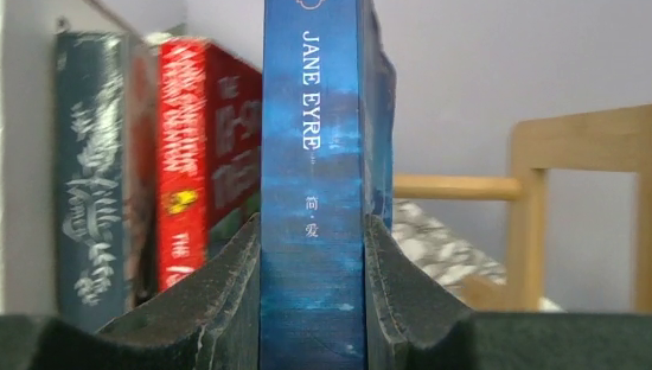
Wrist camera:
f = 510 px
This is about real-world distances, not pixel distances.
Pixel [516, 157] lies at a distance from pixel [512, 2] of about 11.3 cm.
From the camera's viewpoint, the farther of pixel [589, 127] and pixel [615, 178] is pixel [615, 178].
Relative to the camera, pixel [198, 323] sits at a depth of 7.5 cm.
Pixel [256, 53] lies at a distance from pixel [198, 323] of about 53.6 cm.
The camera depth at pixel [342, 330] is 11.4 cm.
